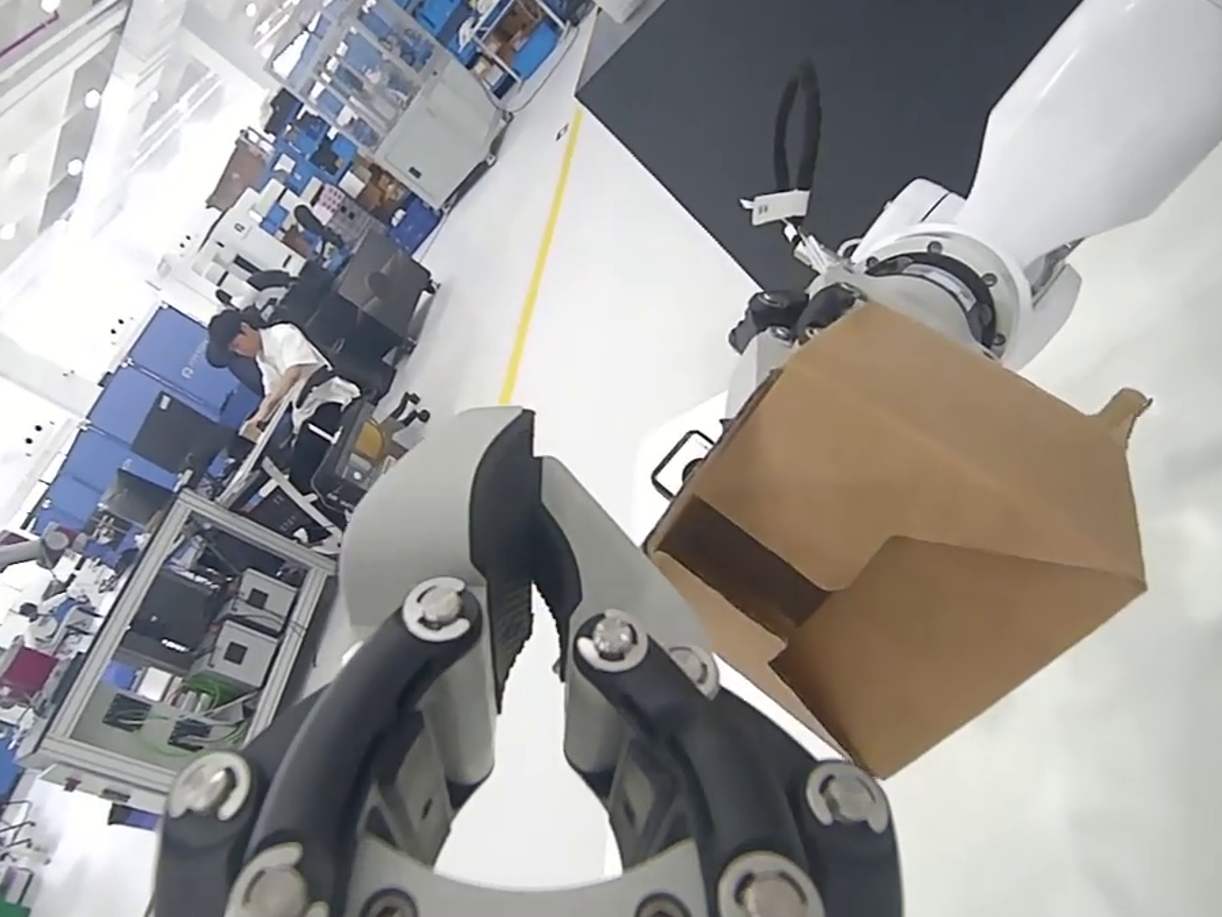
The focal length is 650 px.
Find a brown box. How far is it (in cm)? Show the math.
Position in the image: (907, 527)
Endpoints: (801, 347), (1037, 670)
Apparent span = sqrt((1037 - 801)**2 + (670 - 347)**2) = 400 px
Physical span ~ 8.7 cm
Distance = focal length * physical span / apparent span = 650 * 8.7 / 400 = 14.1 cm
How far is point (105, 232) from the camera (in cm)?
673.8
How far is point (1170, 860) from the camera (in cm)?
29.1
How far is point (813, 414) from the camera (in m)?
0.146
